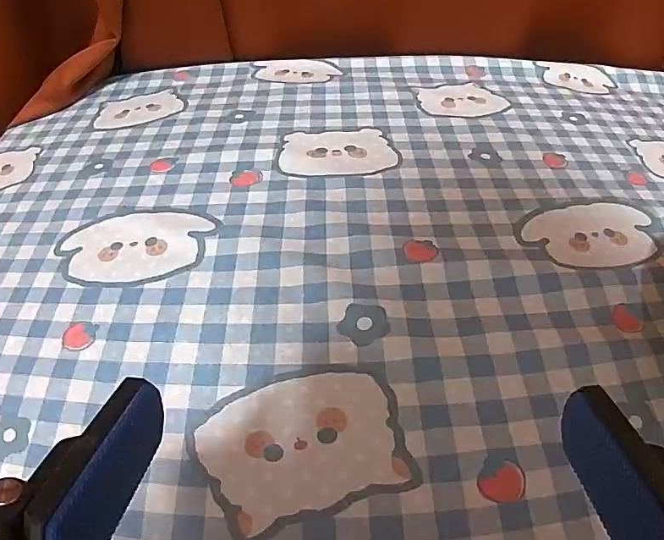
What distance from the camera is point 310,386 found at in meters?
0.268

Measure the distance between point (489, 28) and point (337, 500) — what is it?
55.4 cm

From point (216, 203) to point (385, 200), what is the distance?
0.417 ft

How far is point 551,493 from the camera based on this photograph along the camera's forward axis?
0.217 meters

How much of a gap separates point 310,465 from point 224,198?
223 mm

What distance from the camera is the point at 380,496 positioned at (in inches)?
8.79

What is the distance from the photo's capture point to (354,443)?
9.58 inches

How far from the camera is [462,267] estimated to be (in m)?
0.325

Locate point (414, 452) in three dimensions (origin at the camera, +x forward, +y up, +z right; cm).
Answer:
(23.9, -8.8, 3.9)

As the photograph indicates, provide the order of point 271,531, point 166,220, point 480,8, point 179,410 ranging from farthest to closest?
point 480,8
point 166,220
point 179,410
point 271,531

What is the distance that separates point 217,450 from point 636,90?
622mm

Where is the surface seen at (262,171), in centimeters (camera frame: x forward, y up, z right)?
(41.3, 7.9, -5.6)

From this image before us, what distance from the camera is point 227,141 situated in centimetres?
45.1

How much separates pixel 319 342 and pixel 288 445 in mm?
66

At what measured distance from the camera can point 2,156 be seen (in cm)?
45.4

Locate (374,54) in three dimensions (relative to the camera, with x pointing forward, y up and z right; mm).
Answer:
(589, 259, 49)

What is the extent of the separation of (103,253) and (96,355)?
0.301ft

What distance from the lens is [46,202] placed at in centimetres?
39.1

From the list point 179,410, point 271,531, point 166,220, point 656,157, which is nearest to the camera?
point 271,531

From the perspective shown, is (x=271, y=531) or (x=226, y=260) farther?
(x=226, y=260)

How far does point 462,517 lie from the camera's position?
213 mm

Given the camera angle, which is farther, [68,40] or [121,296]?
[68,40]
